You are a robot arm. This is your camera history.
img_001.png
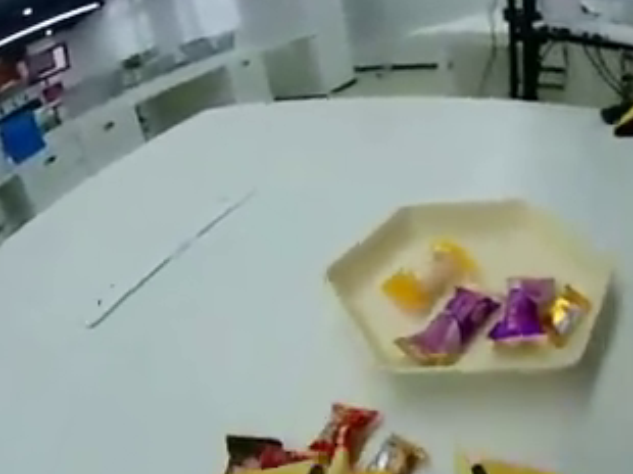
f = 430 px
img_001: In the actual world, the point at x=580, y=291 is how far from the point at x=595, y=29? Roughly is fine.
26 inches
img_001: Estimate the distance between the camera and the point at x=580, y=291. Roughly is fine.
11 inches
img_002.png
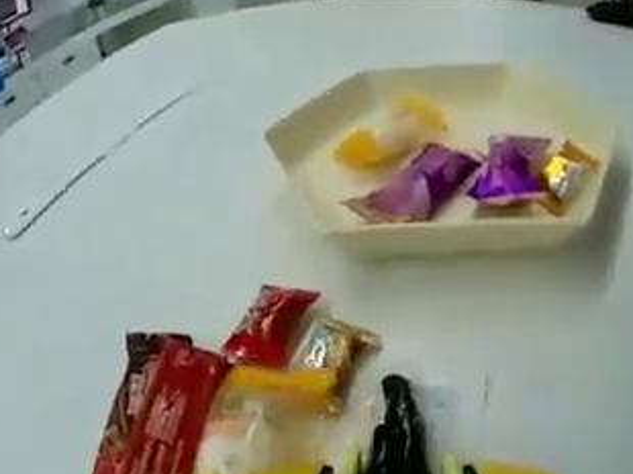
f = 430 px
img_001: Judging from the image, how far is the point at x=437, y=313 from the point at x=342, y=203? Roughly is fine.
10 inches
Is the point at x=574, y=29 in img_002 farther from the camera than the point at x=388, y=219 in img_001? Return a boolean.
True
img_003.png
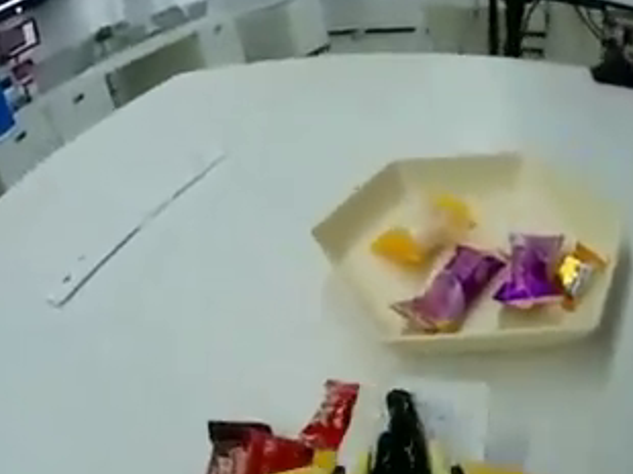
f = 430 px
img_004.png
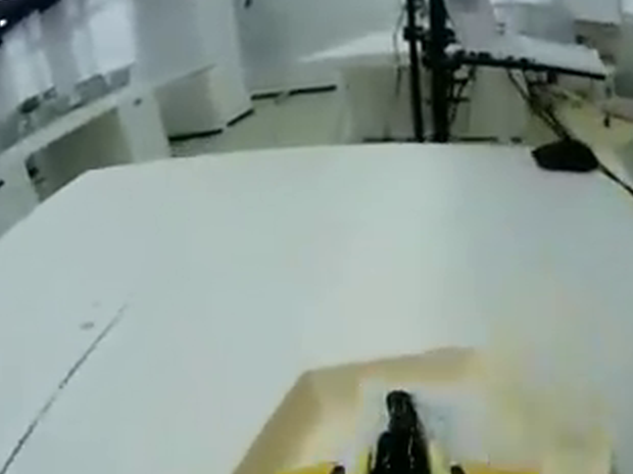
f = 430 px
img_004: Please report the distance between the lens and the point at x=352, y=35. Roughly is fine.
164 inches
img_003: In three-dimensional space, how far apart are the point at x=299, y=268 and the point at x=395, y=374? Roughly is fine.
5 inches
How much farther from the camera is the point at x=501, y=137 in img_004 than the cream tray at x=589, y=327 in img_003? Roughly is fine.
90 inches
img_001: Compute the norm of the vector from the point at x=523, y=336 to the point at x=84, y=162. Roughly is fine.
94 inches
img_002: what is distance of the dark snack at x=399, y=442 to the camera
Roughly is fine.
5 inches
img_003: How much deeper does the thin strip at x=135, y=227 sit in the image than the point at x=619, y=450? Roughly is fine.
12 inches
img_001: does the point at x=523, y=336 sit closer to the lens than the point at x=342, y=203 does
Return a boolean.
True
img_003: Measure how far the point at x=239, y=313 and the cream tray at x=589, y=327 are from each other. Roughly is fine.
9 inches
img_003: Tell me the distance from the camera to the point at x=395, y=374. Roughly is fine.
9 inches
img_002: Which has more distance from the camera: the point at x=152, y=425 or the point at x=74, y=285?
The point at x=74, y=285
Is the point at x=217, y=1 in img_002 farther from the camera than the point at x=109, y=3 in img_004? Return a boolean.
False
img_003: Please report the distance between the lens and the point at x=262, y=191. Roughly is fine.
18 inches
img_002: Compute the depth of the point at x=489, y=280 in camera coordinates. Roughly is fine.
7 inches
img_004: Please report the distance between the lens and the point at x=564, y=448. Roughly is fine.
8 inches
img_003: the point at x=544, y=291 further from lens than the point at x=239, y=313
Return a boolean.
False
